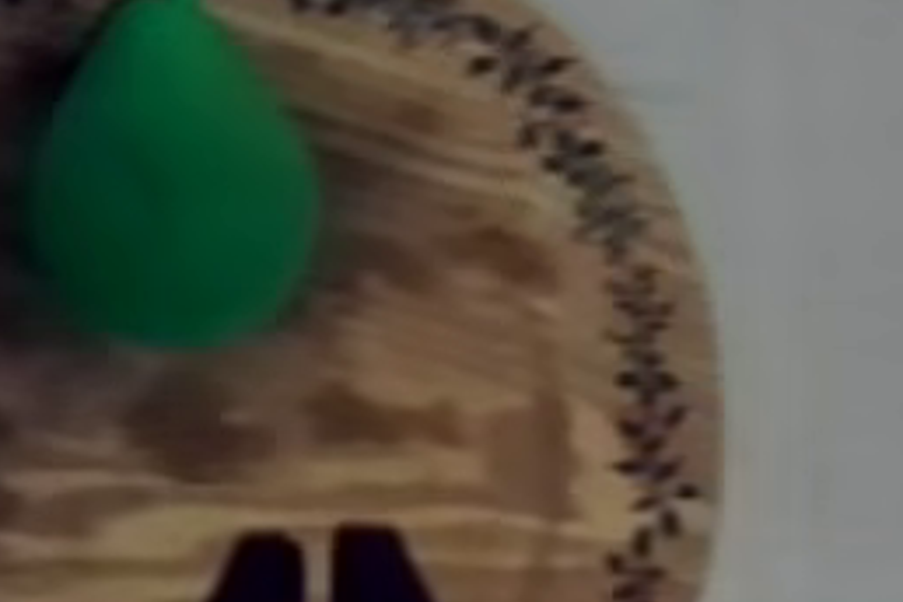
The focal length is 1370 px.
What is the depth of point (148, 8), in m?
0.296
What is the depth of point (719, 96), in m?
0.373
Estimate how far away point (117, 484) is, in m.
0.325
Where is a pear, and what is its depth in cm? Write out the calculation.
Pixel: (173, 201)
Edge pixels: (82, 62), (250, 332)
Apparent span = √((250 − 82)² + (332 − 62)²) = 318 px
True span ≈ 6.8 cm
Depth = focal length × true span / apparent span = 1370 × 6.8 / 318 = 29.3 cm
